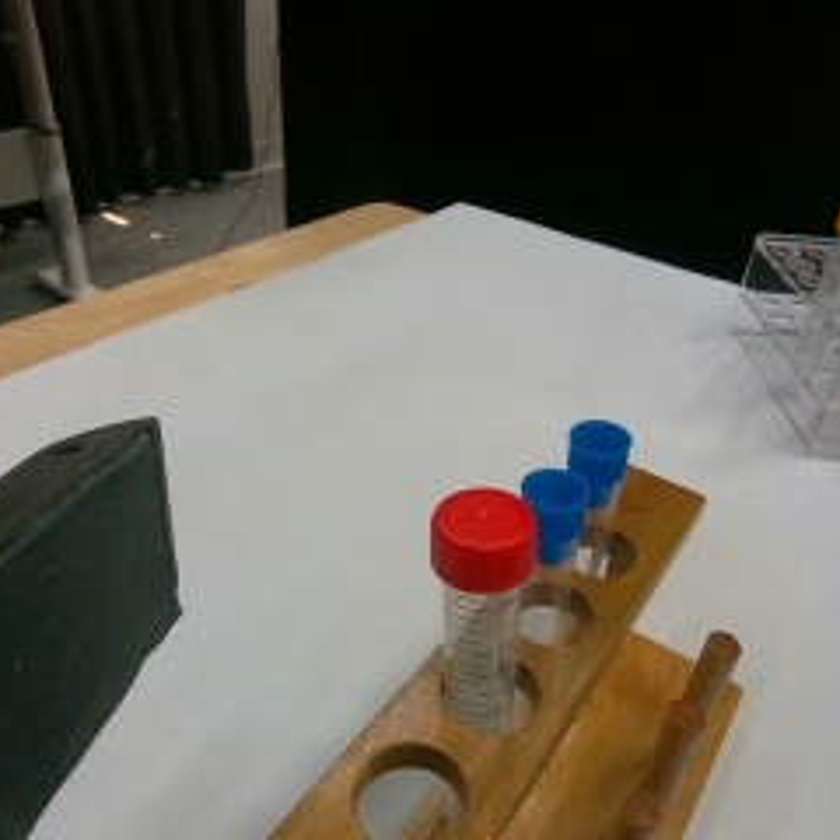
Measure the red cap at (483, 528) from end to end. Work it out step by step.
Physical size ≈ 2.1 cm
Opposite edges: (483, 491), (483, 593)
Apparent size = 593 − 491 = 102 px
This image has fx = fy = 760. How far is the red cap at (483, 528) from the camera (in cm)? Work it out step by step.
Depth = focal length × physical size ÷ apparent size = 760 × 2.1 ÷ 102 = 15.6 cm
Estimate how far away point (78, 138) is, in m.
2.15
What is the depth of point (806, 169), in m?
1.09
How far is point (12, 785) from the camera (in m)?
0.06
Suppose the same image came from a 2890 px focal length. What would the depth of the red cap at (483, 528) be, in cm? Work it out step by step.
Depth = focal length × physical size ÷ apparent size = 2890 × 2.1 ÷ 102 = 59.5 cm
